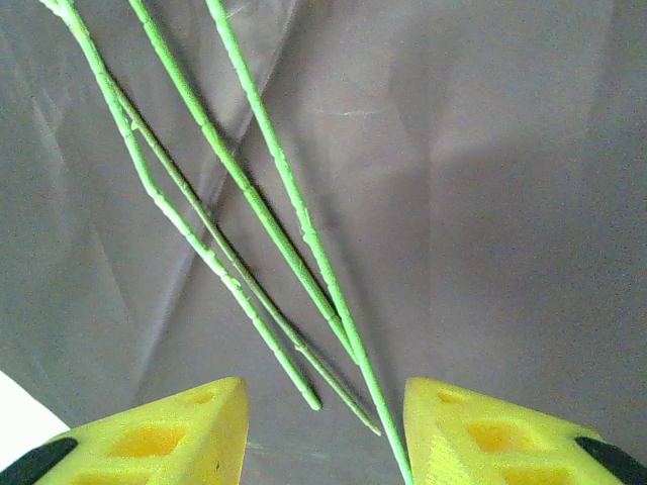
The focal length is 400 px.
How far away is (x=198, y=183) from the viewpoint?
0.206 meters

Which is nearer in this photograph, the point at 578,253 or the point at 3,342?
the point at 578,253

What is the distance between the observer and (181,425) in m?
0.070

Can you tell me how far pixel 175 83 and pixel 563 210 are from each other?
17.9cm

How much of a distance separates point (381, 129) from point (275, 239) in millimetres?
73

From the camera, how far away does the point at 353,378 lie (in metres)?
0.212

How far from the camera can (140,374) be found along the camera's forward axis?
0.276 meters

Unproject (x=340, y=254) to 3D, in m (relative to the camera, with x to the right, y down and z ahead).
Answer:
(0.008, 0.003, 0.190)

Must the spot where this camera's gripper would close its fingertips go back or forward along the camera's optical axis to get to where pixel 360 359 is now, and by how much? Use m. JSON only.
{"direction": "forward", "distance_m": 0.102}

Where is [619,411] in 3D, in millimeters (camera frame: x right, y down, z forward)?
(126, 70, 168)

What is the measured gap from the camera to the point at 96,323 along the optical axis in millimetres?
275

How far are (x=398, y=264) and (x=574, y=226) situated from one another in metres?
0.071

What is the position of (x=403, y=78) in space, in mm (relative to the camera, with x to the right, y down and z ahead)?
(32, -66, 156)

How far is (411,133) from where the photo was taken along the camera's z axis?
0.530 feet

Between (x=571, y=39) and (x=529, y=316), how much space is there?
0.106m

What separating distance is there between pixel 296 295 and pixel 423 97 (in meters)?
0.112

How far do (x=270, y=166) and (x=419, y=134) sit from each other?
2.75 inches

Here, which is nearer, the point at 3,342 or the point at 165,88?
the point at 165,88

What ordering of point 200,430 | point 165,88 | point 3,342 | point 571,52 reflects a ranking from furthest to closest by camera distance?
point 3,342
point 165,88
point 571,52
point 200,430

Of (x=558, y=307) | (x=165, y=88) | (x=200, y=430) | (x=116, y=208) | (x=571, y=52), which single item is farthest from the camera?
(x=116, y=208)

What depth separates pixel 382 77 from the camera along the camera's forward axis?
0.520 ft

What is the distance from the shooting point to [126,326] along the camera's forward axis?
26.4cm

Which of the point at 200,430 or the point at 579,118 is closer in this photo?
the point at 200,430

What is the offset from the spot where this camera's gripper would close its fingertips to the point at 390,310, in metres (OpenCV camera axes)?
(0.031, -0.005, 0.097)

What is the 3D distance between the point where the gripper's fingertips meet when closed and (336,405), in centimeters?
14.0

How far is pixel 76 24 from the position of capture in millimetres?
196

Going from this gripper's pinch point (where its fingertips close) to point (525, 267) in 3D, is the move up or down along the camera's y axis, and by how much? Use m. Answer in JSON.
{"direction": "up", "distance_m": 0.027}
